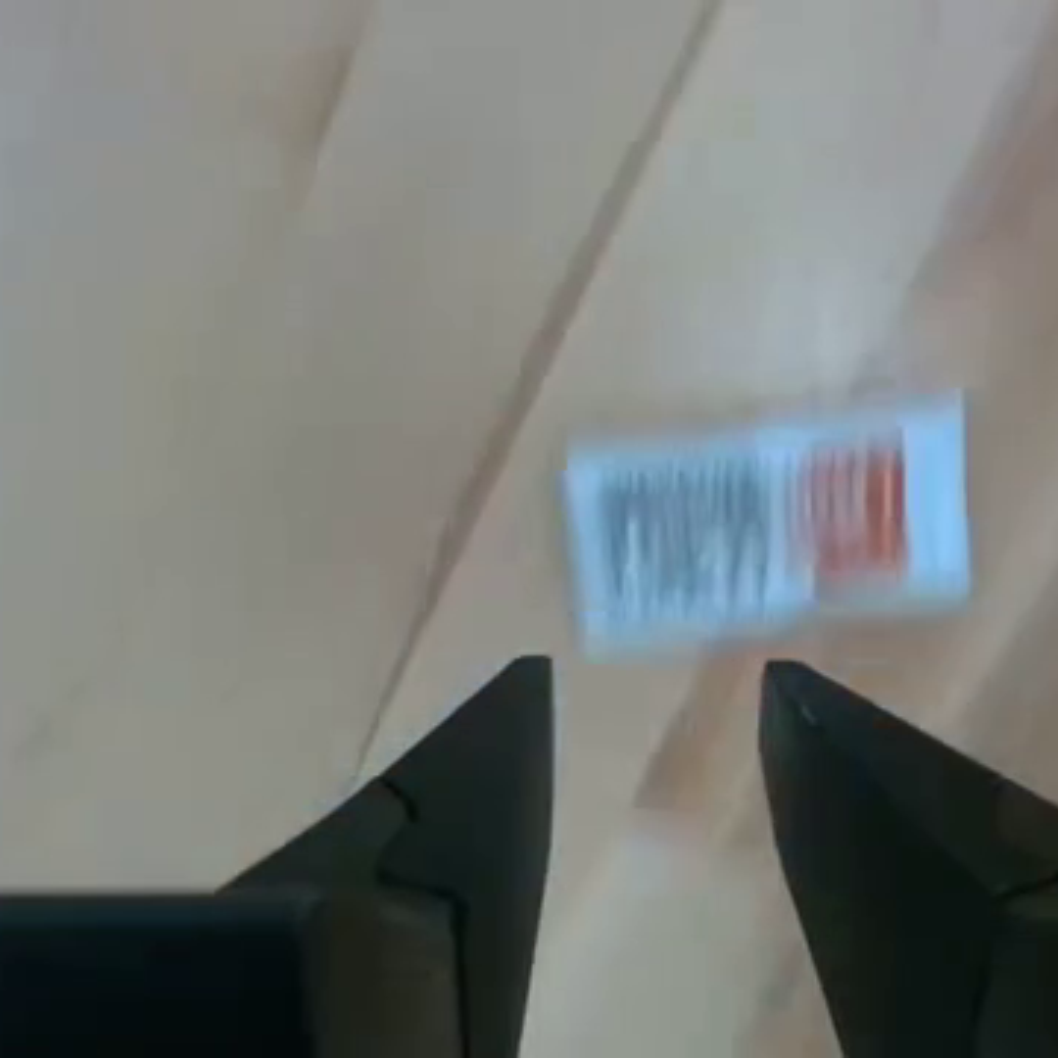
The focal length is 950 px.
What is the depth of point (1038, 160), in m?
0.143
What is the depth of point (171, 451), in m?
0.146
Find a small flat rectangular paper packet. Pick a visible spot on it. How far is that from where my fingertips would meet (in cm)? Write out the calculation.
Where the fingertips would meet: pixel (664, 696), depth ~ 10.9 cm
Small flat rectangular paper packet: pixel (768, 530), depth ~ 15.2 cm
Forward = object depth - fingertip depth = 15.2 - 10.9 = 4.3 cm
Right of the fingertips ~ 2.1 cm
Down from the fingertips ~ -1.9 cm
Distance = sqrt(forward**2 + right**2 + down**2) = sqrt(4.3**2 + 2.1**2 + (-1.9)**2) = 5.1 cm
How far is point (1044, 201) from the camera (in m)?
0.144
